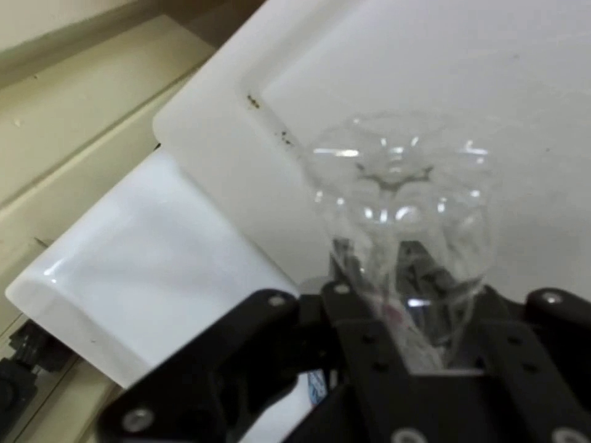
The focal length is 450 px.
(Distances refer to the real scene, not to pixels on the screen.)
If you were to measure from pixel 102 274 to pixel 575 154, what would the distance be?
0.185 meters

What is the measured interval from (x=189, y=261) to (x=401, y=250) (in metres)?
0.105

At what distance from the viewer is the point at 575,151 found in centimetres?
15.0

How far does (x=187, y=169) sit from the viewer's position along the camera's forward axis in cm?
20.6

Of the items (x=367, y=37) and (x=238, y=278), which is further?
(x=238, y=278)

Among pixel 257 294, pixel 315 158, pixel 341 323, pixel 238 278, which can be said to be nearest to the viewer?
pixel 341 323

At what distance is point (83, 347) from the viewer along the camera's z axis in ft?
0.645

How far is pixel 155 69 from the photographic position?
1.266 feet

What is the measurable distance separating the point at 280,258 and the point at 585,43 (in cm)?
14.8

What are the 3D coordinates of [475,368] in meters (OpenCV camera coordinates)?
(0.038, 0.031, 0.096)

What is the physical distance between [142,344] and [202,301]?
0.106 feet

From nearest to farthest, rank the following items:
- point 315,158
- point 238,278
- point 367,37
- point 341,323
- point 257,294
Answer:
point 341,323 < point 257,294 < point 367,37 < point 315,158 < point 238,278

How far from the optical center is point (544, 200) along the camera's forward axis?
16.3cm

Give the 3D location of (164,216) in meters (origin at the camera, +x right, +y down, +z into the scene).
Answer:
(-0.061, -0.002, 0.209)

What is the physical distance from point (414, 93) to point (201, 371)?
11.4cm

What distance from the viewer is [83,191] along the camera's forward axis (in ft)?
0.924

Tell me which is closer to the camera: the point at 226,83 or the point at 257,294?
the point at 257,294

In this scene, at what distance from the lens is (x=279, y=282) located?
0.767 feet

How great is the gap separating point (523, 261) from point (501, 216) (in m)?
0.024

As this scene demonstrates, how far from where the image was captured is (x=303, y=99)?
169 millimetres

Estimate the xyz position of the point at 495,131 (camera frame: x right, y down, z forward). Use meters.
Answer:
(0.068, -0.031, 0.154)

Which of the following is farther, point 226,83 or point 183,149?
point 183,149

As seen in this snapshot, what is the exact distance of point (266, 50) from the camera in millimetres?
163
